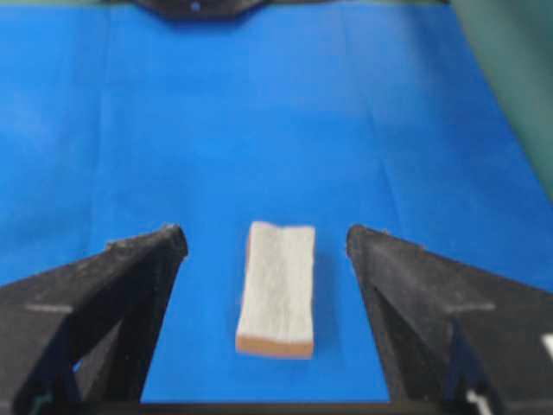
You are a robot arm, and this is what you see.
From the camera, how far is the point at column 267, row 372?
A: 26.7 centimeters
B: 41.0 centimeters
B
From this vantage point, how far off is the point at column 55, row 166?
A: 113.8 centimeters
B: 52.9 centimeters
B
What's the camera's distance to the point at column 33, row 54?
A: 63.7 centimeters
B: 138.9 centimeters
A
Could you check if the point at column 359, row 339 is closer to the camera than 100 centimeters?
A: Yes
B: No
A
